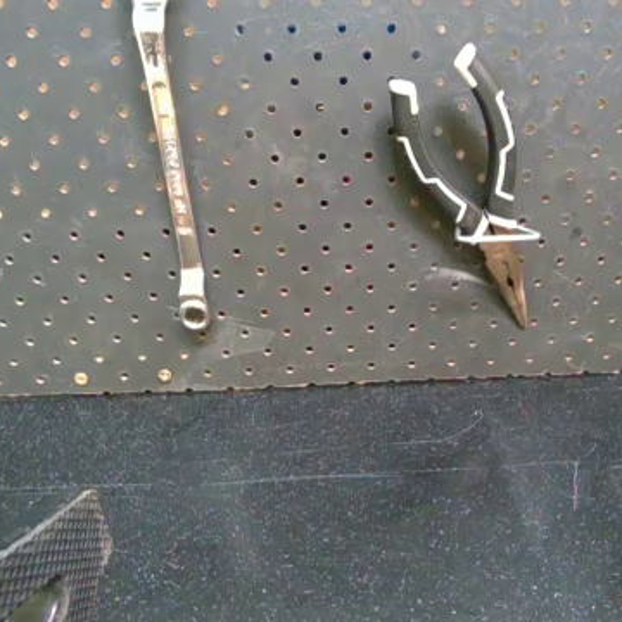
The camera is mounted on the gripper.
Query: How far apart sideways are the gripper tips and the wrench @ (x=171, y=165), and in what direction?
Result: 0.116 m to the left
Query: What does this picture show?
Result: A wrench and a pair of needle-nose pliers hang against a grey pegboard above a dark speckled surface, with part of a gripper at the lower left.
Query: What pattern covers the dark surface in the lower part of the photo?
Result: It is covered in small light speckles.
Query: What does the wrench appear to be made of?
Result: It appears to be made of shiny metal.
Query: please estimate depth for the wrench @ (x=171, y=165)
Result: about 0.298 m
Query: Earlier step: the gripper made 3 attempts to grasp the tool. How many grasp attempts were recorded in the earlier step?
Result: The gripper made 3 attempts.
